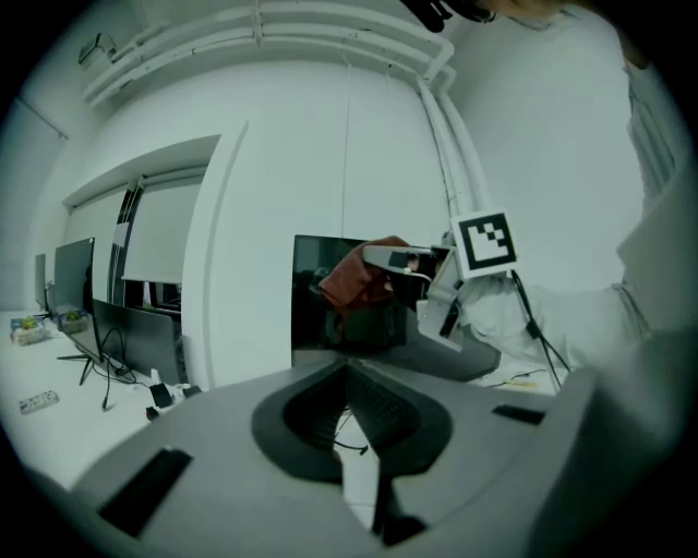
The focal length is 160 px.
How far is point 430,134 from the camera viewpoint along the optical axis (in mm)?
736

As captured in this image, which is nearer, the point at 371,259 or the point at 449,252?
the point at 449,252

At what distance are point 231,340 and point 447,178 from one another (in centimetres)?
116.4

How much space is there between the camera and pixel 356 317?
0.32 m

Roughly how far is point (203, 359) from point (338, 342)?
1.684 ft

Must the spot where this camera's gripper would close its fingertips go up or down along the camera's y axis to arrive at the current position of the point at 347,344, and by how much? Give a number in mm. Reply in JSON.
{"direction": "down", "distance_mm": 79}

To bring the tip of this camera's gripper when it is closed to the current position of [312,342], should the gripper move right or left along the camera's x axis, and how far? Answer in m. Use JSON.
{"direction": "left", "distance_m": 0.077}

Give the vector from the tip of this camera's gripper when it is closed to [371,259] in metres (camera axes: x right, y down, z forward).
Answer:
(0.026, -0.081, 0.122)

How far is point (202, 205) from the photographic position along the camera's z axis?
45.7 centimetres

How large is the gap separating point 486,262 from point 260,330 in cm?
59.6

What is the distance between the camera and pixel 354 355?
0.32 m

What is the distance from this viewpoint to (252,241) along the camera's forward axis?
0.52 meters

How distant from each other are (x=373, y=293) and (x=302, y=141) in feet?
2.42

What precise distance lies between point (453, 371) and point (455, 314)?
0.32 metres

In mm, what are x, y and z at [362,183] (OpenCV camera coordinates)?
(62, -390, 614)

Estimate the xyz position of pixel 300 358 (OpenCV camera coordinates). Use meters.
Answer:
(-0.093, 0.157, 0.303)

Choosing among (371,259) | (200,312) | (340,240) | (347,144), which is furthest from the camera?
(347,144)

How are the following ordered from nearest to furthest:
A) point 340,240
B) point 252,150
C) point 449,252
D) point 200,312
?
point 449,252
point 340,240
point 200,312
point 252,150

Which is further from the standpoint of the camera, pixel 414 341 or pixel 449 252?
pixel 414 341

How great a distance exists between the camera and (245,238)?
1.679 ft

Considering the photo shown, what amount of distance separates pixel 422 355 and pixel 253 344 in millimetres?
516

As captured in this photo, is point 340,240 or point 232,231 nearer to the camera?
point 340,240

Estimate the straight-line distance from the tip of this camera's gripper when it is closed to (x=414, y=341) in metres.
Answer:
0.29

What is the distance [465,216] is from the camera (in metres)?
0.14

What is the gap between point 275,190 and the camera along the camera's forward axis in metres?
0.54

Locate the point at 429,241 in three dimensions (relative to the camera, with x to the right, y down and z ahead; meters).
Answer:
(0.351, -0.163, 0.657)

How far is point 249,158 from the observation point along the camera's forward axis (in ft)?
1.73
